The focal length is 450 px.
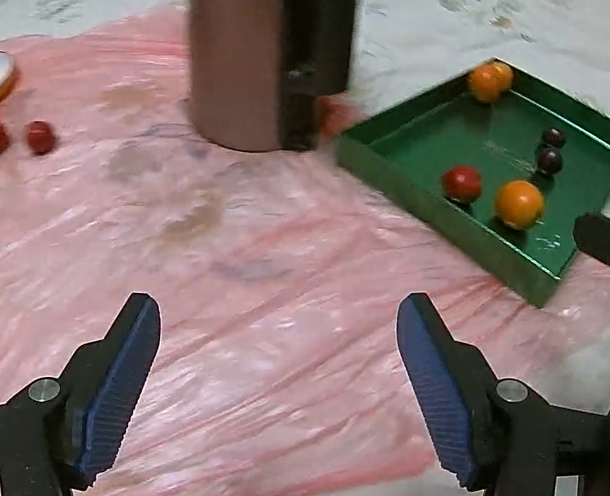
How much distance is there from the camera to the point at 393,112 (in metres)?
0.411

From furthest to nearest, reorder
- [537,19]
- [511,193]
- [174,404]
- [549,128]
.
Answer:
[537,19] > [549,128] > [511,193] > [174,404]

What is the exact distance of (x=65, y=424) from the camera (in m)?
0.068

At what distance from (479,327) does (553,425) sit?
221 millimetres

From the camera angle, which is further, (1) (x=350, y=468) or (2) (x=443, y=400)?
(1) (x=350, y=468)

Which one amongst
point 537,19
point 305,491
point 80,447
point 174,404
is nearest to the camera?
point 80,447

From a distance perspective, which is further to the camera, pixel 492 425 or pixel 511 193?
pixel 511 193

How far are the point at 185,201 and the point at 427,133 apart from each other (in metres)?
0.248

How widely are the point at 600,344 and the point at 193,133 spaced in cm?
40.6

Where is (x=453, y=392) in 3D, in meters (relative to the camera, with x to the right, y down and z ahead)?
(0.029, 0.029, 0.081)

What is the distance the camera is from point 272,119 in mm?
396

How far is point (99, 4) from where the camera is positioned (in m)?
0.604

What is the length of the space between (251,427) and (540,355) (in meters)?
0.190

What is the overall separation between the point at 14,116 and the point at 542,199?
545mm

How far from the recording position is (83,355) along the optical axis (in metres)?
0.086

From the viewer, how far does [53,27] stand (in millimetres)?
549

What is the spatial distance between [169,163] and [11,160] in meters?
0.174

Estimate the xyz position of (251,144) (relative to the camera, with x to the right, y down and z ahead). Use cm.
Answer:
(-5.1, -9.8, 41.5)

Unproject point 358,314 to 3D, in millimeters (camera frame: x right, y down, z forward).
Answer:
(35, 43, 284)

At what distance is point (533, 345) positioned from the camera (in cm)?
26.8

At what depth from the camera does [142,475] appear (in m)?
0.211

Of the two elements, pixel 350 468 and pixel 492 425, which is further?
pixel 350 468

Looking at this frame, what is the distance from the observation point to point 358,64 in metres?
0.502
